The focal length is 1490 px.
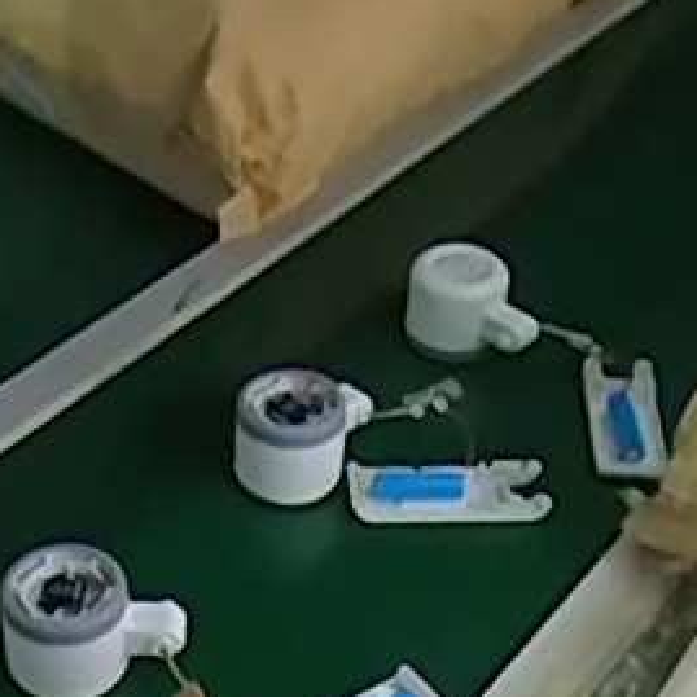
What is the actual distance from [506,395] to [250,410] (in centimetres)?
17.2

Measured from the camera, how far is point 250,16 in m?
0.978

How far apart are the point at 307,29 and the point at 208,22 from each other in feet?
0.268

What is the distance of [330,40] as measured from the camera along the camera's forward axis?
1.030 metres

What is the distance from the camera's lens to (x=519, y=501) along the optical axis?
802 mm

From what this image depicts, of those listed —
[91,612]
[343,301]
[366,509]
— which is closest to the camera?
[91,612]

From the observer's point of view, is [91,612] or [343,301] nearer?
[91,612]

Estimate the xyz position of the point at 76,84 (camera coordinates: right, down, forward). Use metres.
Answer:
(-0.187, -0.181, 1.025)

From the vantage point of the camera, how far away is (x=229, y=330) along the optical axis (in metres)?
0.955

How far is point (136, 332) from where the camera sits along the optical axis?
3.093 ft

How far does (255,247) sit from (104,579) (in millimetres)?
313

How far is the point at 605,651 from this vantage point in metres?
0.704

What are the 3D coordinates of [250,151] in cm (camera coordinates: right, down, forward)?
(-6.4, -12.5, 96.4)

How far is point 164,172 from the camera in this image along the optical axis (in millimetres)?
1007

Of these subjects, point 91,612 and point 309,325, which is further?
point 309,325

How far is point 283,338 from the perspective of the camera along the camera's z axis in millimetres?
954

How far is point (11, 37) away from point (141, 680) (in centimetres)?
52.8

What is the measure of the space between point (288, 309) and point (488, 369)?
0.448 ft

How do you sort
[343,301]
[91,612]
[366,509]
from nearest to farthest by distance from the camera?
[91,612], [366,509], [343,301]

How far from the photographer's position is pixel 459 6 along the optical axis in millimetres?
1175

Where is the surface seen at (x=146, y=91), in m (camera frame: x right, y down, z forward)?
(-0.134, -0.169, 0.993)

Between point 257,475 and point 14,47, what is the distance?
412mm
